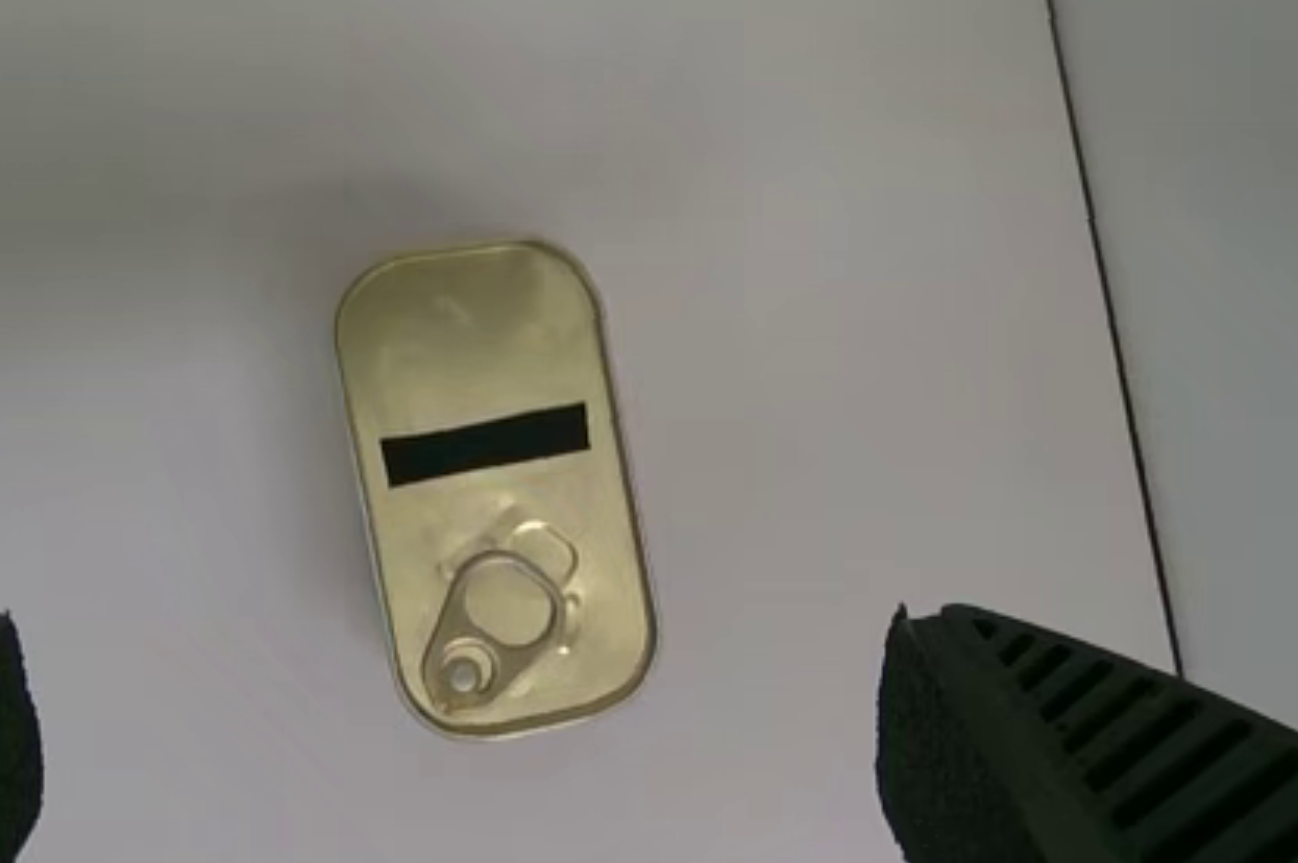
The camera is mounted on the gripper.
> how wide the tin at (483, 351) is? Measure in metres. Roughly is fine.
That'd be about 0.06 m.
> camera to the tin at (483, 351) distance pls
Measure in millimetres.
It's 252 mm away.
